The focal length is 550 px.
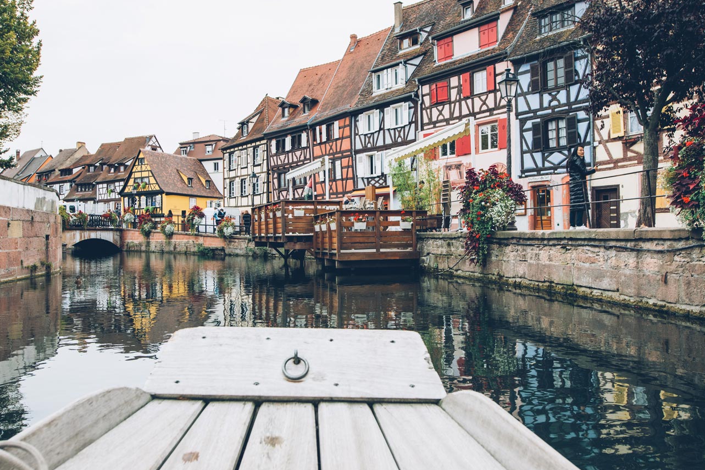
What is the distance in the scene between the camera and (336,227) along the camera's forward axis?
16619 mm

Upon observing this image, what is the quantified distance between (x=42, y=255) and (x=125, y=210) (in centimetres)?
3973

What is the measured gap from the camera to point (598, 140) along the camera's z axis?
20738 millimetres

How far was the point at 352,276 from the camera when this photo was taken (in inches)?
682

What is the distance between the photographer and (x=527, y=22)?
23.7 meters

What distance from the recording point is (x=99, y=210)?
201ft

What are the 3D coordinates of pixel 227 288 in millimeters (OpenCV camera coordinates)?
(-3383, 1454, 14883)

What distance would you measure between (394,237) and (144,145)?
173 feet

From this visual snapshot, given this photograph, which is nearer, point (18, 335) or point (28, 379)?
point (28, 379)

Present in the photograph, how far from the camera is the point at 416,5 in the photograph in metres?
31.7

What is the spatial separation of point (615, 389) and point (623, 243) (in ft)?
20.2

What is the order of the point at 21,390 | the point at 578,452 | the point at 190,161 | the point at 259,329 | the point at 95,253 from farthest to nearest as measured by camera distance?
the point at 190,161 > the point at 95,253 > the point at 21,390 > the point at 578,452 > the point at 259,329

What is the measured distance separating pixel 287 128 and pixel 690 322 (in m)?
31.1

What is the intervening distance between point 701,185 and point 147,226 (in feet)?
126

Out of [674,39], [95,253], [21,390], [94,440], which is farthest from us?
[95,253]

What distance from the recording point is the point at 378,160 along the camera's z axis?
29956mm

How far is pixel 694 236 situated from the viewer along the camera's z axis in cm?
876

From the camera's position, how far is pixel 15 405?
451cm

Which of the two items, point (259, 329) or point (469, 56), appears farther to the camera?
point (469, 56)

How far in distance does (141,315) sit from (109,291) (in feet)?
16.4

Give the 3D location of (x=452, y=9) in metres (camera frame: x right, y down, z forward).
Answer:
(5.20, -11.77, 28.63)

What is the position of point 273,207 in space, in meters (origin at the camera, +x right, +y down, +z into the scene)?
(-3.04, -1.07, 21.23)

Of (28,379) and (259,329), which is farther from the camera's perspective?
(28,379)
